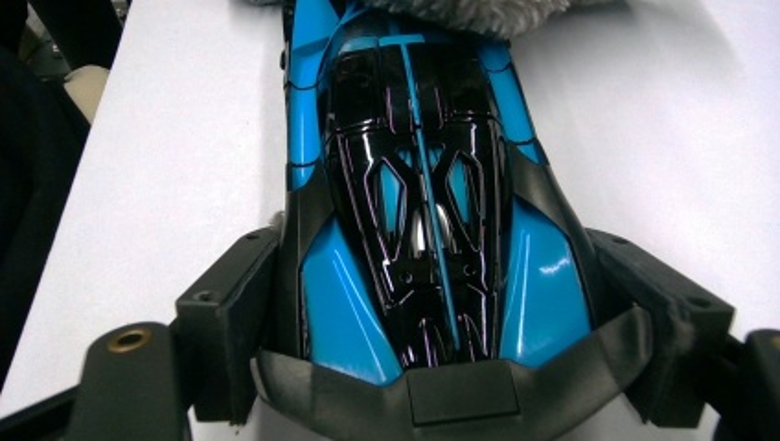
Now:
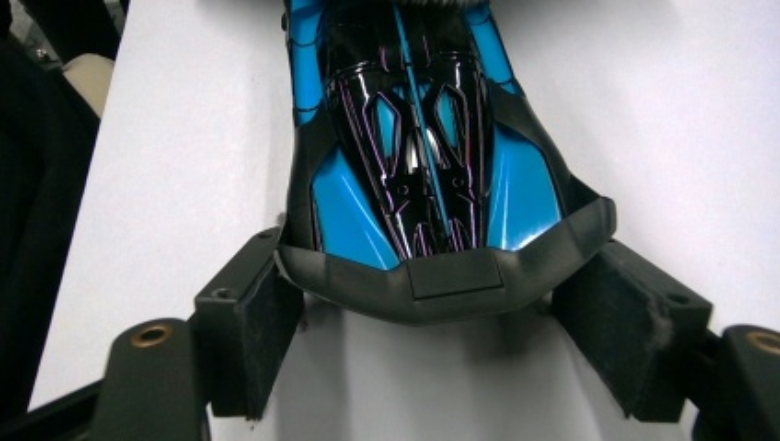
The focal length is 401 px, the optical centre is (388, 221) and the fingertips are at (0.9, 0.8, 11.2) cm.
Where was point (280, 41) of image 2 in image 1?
[278, 81]
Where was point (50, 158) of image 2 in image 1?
[40, 180]
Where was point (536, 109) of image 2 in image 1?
[561, 182]
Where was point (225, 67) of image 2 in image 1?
[219, 104]
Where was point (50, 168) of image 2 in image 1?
[38, 190]
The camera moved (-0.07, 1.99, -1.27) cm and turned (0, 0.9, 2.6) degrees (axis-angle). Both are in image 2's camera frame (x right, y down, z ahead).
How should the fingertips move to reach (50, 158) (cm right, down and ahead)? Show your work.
In image 1: (40, 180)
Lens distortion: small
Without the rotation = (40, 180) rotated by (0, -0.9, -2.6) degrees = (27, 196)
Parallax in y = 196 - 158 = 38 px
Pixels from centre = 196 - 221 = -25 px
Depth = (focal length * move down - pixels from centre * move ahead) / parallax = (401 * 1.99 - (-25) * (-1.27)) / 38 = (797.99 - 31.75) / 38 = 766.24 / 38 = 20.2 cm
Right of the camera ≈ -17.2 cm
Down from the camera ≈ -3.2 cm
Offset = (right, down, depth) - fingertips = (-17.2, -3.2, 20.2) - (0.9, 0.8, 11.2) = (-18.1, -4.0, 9.0) cm
If I closed now, would that point be between the fingertips? no
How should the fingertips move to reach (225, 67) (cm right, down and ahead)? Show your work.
In image 1: (219, 104)
Lens distortion: small
Without the rotation = (219, 104) rotated by (0, -0.9, -2.6) degrees = (206, 111)
Parallax in y = 111 - 67 = 44 px
Pixels from centre = 111 - 221 = -110 px
Depth = (focal length * move down - pixels from centre * move ahead) / parallax = (401 * 1.99 - (-110) * (-1.27)) / 44 = (797.99 - 139.7) / 44 = 658.29 / 44 = 15.0 cm
Right of the camera ≈ -6.2 cm
Down from the camera ≈ -5.9 cm
Offset = (right, down, depth) - fingertips = (-6.2, -5.9, 15.0) - (0.9, 0.8, 11.2) = (-7.1, -6.7, 3.8) cm
If I closed now, would that point be between the fingertips? no
